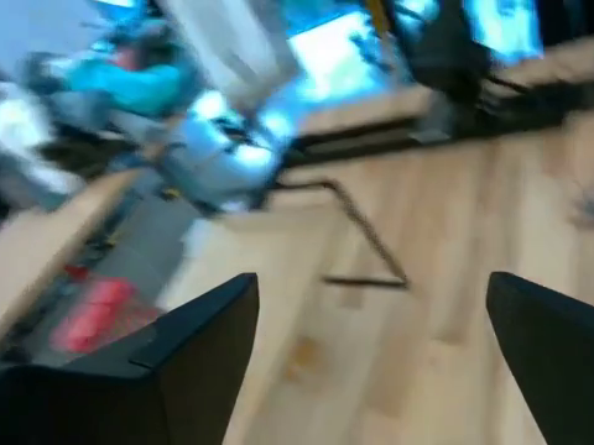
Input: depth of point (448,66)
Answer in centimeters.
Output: Close to 47.3 centimeters.
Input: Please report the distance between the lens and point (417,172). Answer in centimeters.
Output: Maybe 59.0 centimeters.
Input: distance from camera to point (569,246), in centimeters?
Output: Looks like 38.9 centimeters.
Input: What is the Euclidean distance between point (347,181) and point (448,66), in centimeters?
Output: Roughly 25.3 centimeters in a straight line.
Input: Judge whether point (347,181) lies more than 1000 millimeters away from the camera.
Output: No
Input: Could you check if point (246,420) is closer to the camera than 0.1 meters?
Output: No
